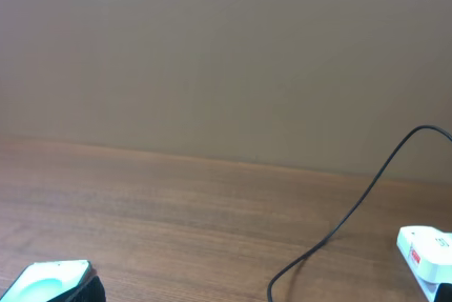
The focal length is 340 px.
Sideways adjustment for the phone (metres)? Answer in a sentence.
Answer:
That's 0.229 m to the left.
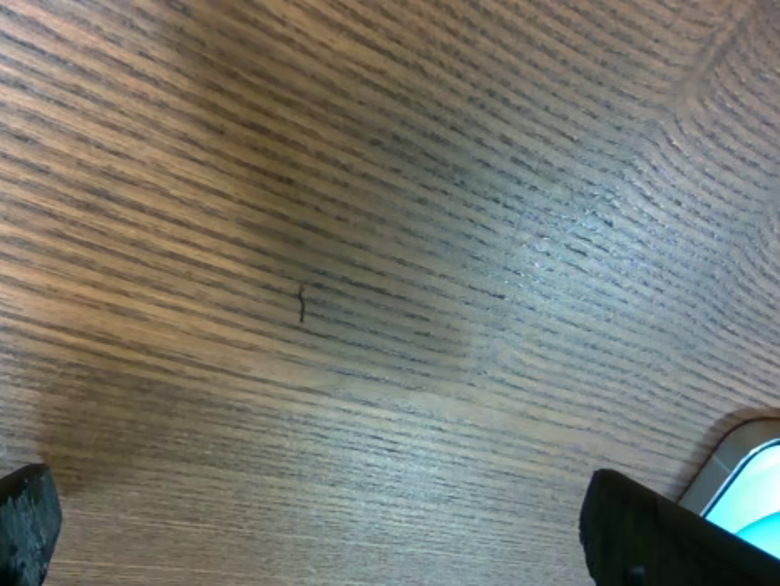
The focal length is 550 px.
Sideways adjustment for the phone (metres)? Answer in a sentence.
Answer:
That's 0.121 m to the right.
